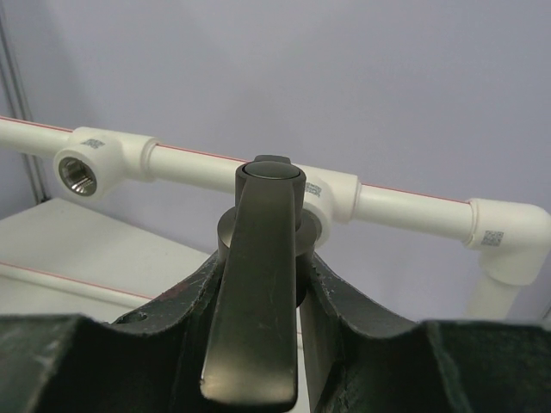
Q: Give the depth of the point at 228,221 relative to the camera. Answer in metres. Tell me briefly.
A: The camera depth at the point at 228,221 is 0.126 m.
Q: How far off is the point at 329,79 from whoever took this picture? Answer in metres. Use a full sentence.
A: The image puts the point at 329,79 at a depth of 0.532 m.
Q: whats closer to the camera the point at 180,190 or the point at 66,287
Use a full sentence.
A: Between the point at 180,190 and the point at 66,287, the lens is nearest to the point at 66,287.
